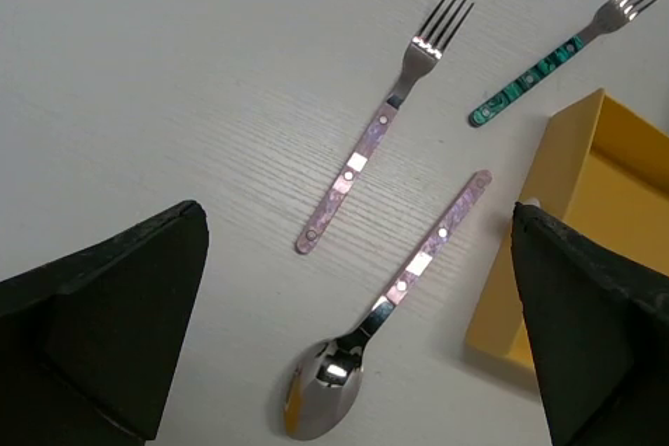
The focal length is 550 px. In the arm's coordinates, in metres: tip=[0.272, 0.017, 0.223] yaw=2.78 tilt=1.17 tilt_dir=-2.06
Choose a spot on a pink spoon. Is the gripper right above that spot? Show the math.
Pink spoon: at (387, 303)
Spot straight below the gripper: (275, 266)
Gap right in the image: about 0.072 m
Gap up in the image: about -0.023 m
Image right, in the arm's axes = (cos(yaw), sin(yaw)) = (cos(2.78), sin(2.78)) = (-0.935, 0.354)
Image up, in the arm's axes = (-sin(yaw), cos(yaw)) = (-0.354, -0.935)
Move = gap right * image right + gap up * image up = 0.072 * (-0.935, 0.354) + (-0.023) * (-0.354, -0.935) = (-0.059, 0.047) m
Goal = tip + move = (0.272, 0.017) + (-0.059, 0.047) = (0.213, 0.064) m
Distance to move = sqrt((-0.059)^2 + 0.047^2) = 0.075 m
Lined up (within 0.02 m)? 0.075 >= 0.02, so no
